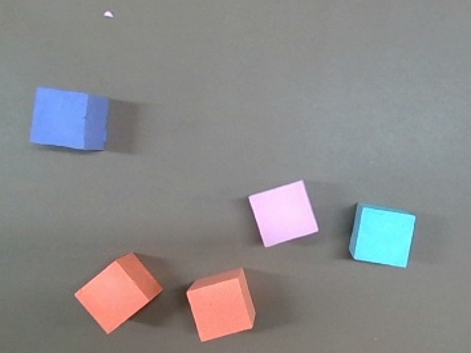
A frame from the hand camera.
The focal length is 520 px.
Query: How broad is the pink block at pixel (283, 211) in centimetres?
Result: 6.1
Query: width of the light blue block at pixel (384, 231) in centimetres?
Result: 6.4
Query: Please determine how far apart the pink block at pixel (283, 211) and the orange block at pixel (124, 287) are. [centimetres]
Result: 19.5
